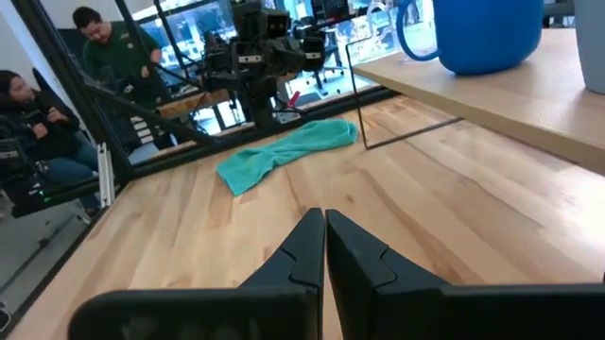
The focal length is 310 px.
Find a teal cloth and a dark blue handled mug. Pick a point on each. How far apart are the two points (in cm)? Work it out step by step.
Teal cloth: at (285, 156), depth ≈ 58.9 cm
Dark blue handled mug: at (473, 33), depth ≈ 25.6 cm
Gap in the image plane ≈ 19.6 cm
Depth gap = 58.9 − 25.6 = 33.3 cm
Distance = √(gap in the image plane² + depth gap²) = √(19.6² + 33.3²) = 38.6 cm
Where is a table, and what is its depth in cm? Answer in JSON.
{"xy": [208, 227], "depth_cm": 45.9}
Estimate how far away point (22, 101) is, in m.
2.238
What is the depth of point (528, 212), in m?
0.315
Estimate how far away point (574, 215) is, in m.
0.295
